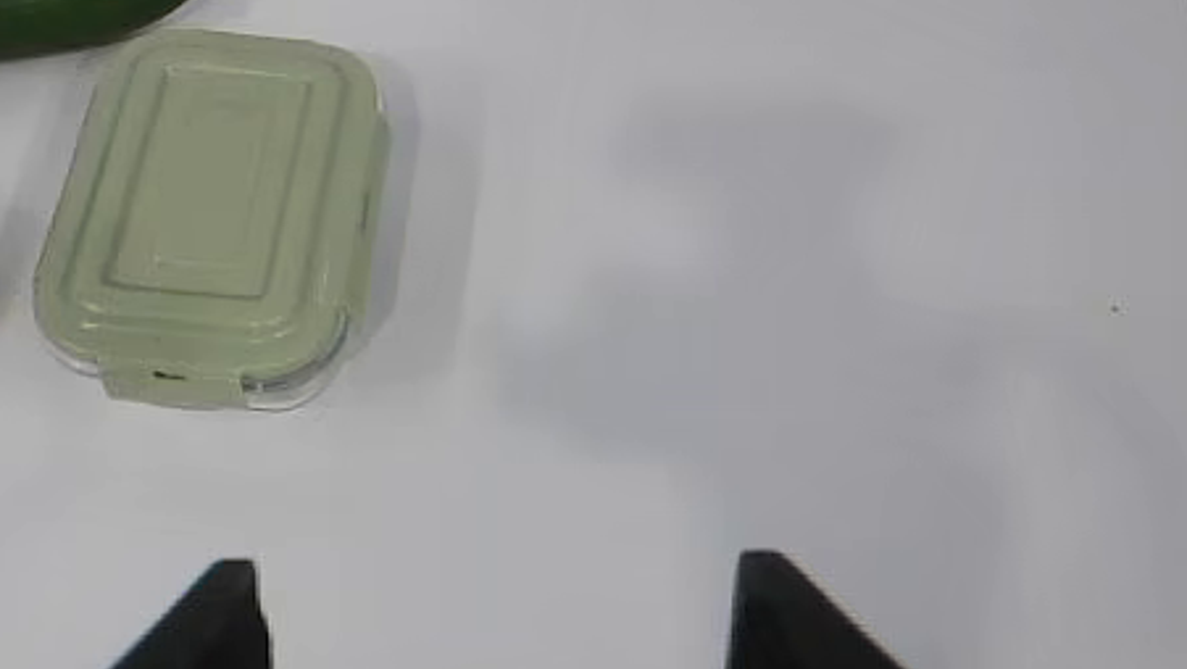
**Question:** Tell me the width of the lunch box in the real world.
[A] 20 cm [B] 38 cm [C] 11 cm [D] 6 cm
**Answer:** [C] 11 cm

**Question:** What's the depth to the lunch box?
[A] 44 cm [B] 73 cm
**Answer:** [A] 44 cm

